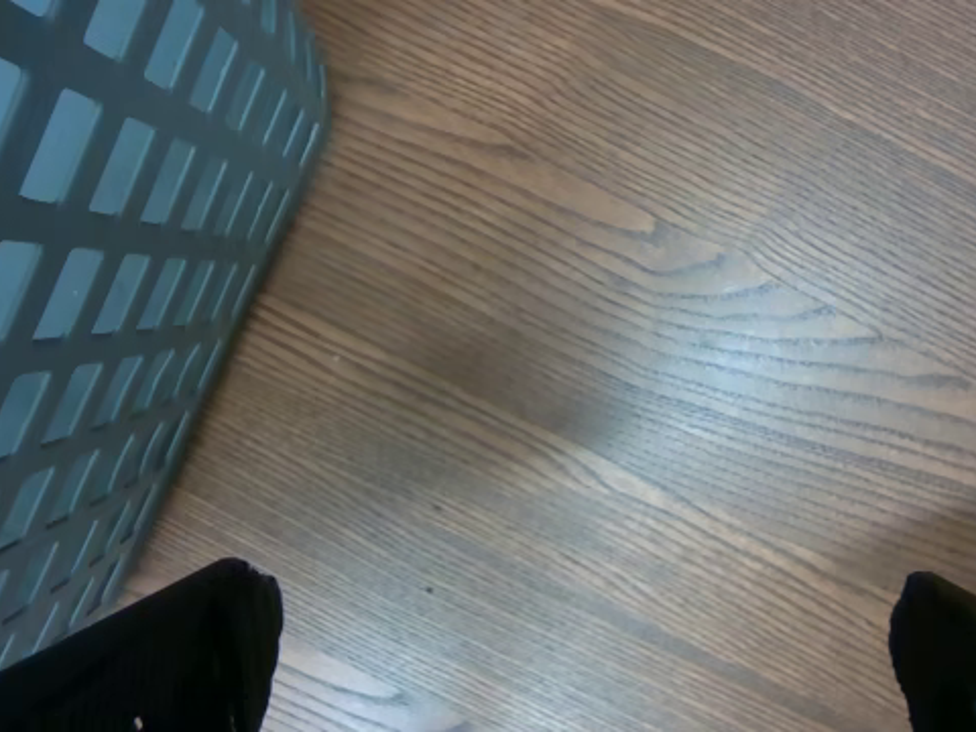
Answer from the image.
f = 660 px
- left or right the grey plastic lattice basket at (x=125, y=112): Left
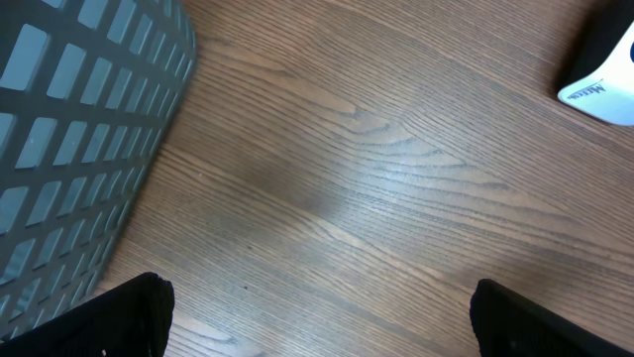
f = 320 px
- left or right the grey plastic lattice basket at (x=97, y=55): Left
